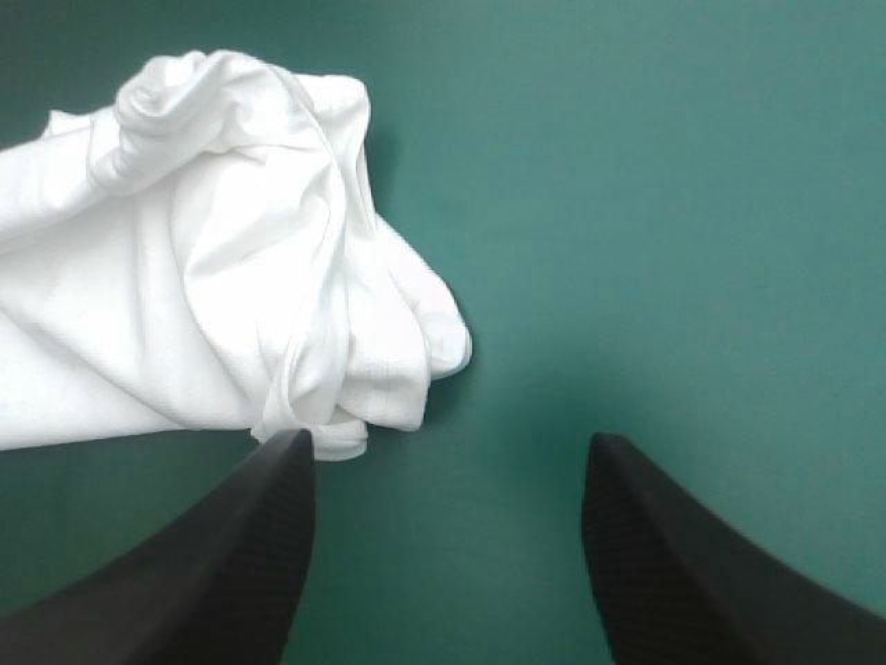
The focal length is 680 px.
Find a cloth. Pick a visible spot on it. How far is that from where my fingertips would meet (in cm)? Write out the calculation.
Where the fingertips would meet: at (449, 480), depth ≈ 12.2 cm
Cloth: at (204, 273), depth ≈ 26.0 cm
Ahead = object depth - fingertip depth = 26.0 - 12.2 = 13.8 cm
Right of the fingertips ≈ -9.1 cm
Down from the fingertips ≈ -4.2 cm
Total distance = √(ahead² + right² + down²) = √(13.8² + (-9.1)² + (-4.2)²) = 17.1 cm
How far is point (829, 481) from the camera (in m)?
0.244
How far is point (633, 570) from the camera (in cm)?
9.6
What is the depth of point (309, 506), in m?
0.119
